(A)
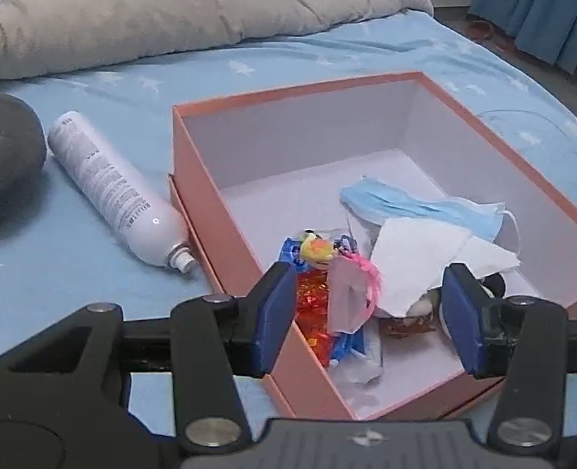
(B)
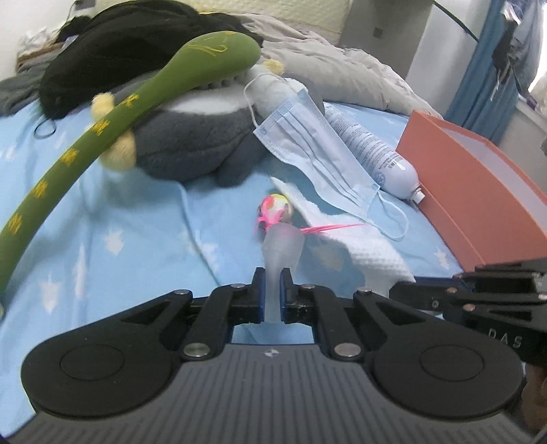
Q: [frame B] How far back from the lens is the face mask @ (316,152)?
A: Close to 31.0 centimeters.
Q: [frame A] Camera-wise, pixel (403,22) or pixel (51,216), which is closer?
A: Pixel (51,216) is closest.
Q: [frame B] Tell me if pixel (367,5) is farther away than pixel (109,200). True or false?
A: True.
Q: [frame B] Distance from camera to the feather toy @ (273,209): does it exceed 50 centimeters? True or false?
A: False.
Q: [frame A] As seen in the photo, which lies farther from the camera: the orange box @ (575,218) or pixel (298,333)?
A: The more distant is the orange box @ (575,218).
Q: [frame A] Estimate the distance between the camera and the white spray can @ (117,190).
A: The depth is 49.1 centimeters.
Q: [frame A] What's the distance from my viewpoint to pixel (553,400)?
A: About 6.5 centimeters.
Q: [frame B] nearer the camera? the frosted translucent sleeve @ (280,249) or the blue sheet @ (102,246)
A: Pretty sure it's the frosted translucent sleeve.
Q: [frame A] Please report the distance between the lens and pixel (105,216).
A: Looks like 50.3 centimeters.
